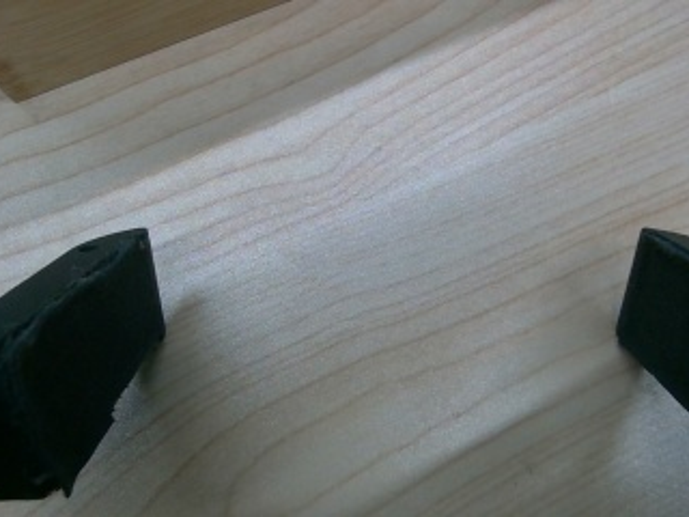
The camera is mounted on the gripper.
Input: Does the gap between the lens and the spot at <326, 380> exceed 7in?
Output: No.
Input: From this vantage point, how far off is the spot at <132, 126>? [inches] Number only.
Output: 4.6
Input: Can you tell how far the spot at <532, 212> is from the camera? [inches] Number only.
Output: 4.2
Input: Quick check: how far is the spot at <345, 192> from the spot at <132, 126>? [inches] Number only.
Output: 2.2
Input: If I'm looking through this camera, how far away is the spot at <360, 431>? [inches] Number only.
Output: 3.5
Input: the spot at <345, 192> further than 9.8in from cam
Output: No.
